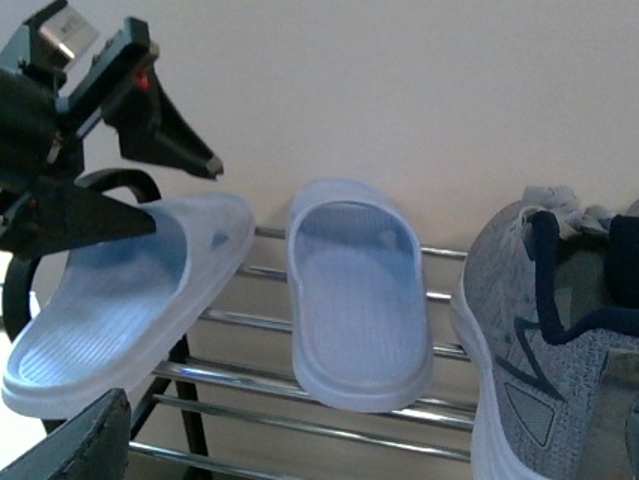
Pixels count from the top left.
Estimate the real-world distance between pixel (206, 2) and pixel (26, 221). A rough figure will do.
10in
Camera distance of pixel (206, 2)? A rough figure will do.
18in
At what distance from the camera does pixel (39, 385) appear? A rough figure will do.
12in
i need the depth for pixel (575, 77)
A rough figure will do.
17in
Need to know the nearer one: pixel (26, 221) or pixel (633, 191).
Pixel (26, 221)
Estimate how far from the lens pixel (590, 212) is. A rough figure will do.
12in
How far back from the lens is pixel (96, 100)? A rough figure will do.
13in
